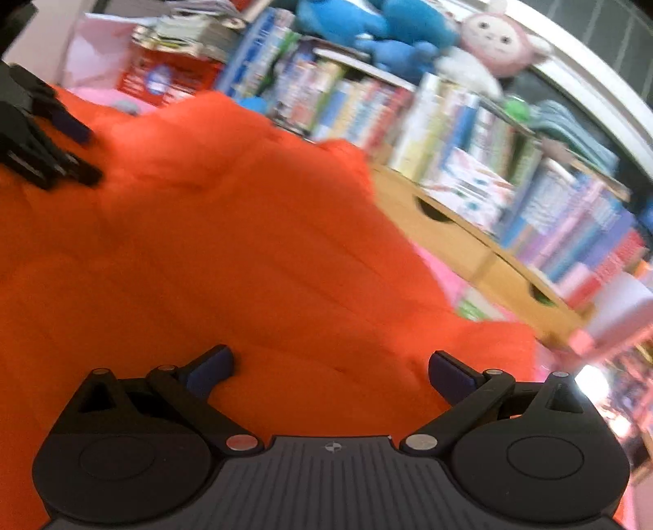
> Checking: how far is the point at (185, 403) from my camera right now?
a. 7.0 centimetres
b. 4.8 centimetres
a
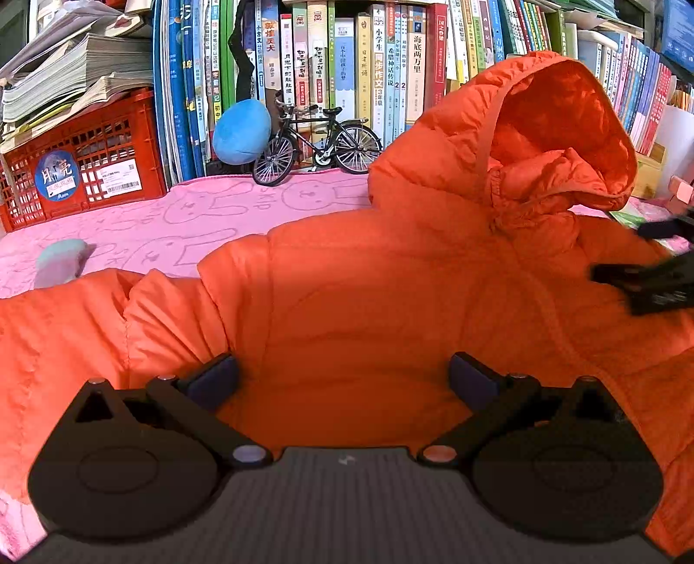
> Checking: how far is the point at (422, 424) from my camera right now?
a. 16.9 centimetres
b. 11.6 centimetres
b
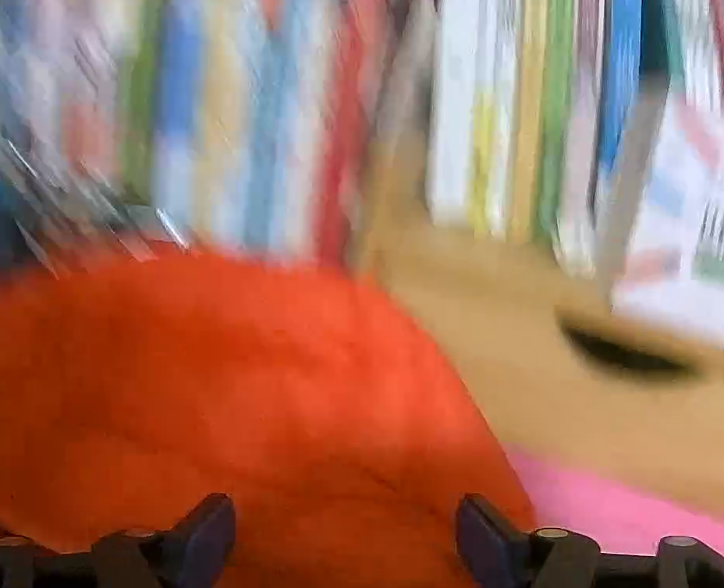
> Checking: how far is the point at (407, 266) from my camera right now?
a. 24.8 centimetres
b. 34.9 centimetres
a
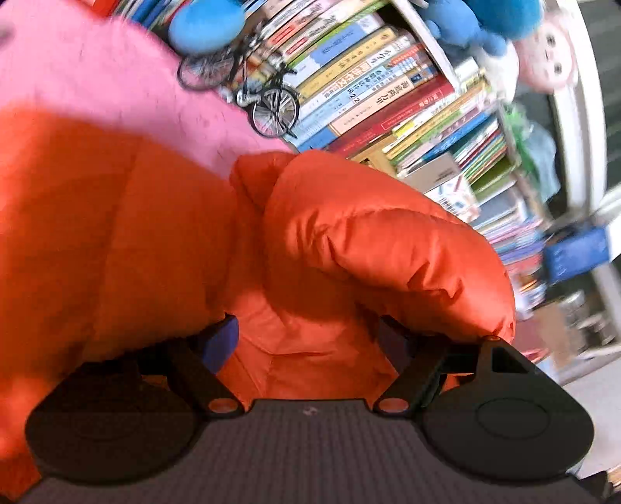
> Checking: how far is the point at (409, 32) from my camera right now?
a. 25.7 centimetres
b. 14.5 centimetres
a
